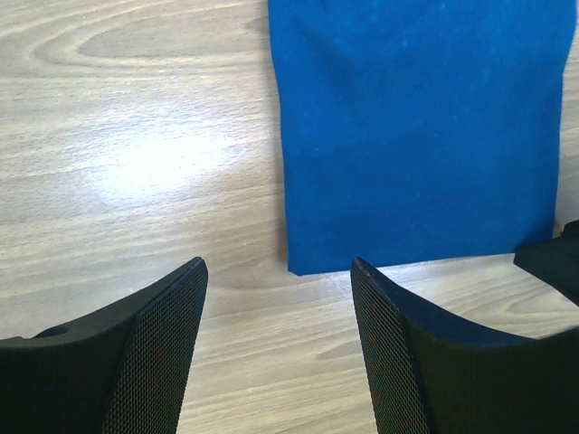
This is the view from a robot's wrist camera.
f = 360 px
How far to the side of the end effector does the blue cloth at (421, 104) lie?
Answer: 87 millimeters right.
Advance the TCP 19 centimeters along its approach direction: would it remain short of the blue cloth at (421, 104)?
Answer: No.
